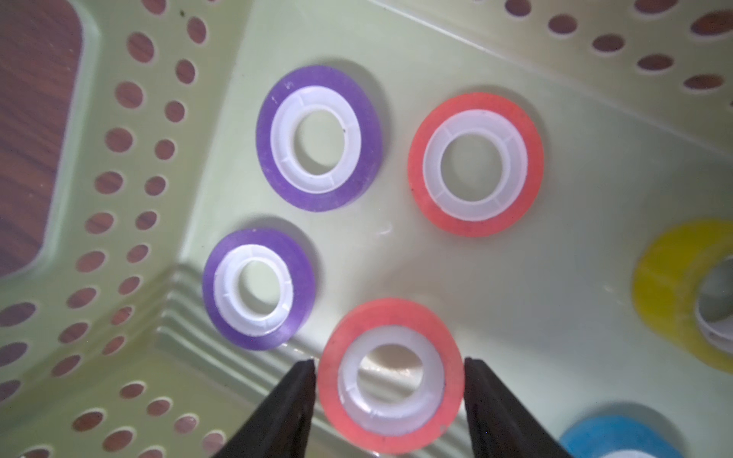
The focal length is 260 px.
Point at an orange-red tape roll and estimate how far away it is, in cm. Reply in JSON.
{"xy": [397, 313], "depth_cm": 9.2}
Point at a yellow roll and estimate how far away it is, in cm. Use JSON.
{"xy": [666, 277], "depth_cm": 9.6}
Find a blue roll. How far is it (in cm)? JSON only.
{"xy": [611, 432], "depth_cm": 11.2}
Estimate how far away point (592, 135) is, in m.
0.10
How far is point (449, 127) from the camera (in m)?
0.11
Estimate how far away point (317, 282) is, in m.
0.13
